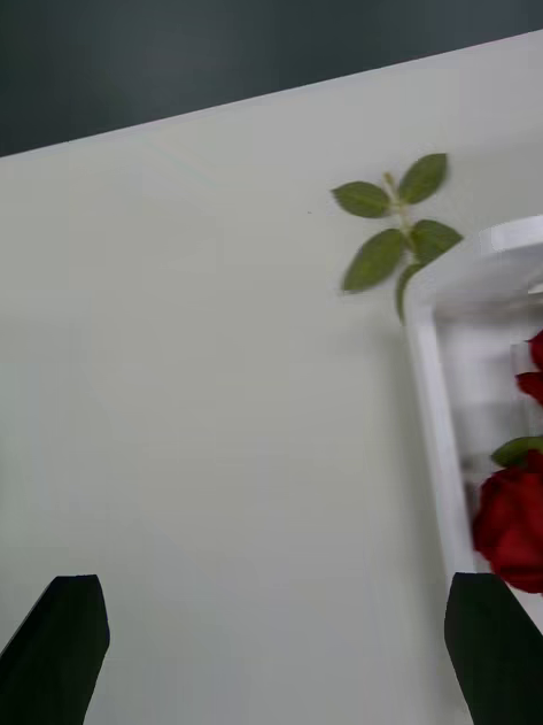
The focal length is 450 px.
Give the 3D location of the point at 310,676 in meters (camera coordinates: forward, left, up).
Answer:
(0.341, -0.030, -0.240)

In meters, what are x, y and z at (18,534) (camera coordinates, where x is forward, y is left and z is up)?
(0.389, 0.222, -0.152)

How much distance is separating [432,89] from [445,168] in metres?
0.065

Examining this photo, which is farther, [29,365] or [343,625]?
[29,365]

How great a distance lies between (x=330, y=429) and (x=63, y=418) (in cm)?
22.9

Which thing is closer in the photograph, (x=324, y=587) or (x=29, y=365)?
(x=324, y=587)

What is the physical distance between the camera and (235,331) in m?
0.366

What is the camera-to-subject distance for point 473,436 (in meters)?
0.327

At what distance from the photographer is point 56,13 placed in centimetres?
119.9

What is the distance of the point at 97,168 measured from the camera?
396mm

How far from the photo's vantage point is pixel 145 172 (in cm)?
38.8

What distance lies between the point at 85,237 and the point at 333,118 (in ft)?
0.762

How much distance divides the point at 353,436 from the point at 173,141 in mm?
288

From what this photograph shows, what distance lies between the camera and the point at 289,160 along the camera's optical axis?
0.366 meters

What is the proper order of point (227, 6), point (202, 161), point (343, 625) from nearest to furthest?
point (343, 625) < point (202, 161) < point (227, 6)

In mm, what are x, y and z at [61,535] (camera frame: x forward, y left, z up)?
(382, 181, -149)

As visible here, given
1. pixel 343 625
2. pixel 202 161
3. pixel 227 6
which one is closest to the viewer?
pixel 343 625

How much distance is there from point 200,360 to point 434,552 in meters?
0.230

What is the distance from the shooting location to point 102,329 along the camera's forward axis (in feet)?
1.267

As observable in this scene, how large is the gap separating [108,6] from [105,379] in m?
1.262

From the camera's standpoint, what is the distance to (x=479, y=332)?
1.082 ft

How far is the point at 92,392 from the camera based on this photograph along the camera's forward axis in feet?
1.262
